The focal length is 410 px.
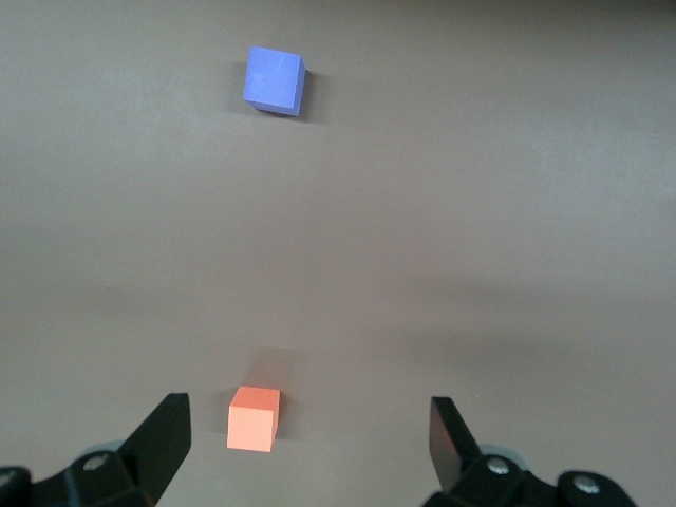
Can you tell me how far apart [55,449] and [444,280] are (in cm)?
64.3

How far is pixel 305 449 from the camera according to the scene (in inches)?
24.56

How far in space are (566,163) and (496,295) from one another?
0.201m

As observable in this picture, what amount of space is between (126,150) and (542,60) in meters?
0.559

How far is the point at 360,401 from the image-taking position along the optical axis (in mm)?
609

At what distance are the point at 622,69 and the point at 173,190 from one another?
0.612 m

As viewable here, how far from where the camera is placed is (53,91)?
529 mm

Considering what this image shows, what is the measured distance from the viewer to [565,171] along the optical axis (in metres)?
0.548

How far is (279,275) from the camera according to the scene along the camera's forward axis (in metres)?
0.574

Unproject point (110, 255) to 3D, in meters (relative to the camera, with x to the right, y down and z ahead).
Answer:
(-0.323, 0.000, 0.569)

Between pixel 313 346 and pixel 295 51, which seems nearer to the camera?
pixel 295 51

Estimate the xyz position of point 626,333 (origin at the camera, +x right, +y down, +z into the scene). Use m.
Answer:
(0.417, 0.114, 0.589)

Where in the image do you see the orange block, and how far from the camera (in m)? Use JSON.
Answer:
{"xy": [252, 417], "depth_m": 0.551}

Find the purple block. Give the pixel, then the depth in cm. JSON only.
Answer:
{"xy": [276, 80], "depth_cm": 47.1}

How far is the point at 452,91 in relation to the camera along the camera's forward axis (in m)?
0.530

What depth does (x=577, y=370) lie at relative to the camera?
0.599 m

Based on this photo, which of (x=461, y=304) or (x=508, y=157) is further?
(x=461, y=304)

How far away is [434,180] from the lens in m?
0.550

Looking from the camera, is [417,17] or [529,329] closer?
[417,17]
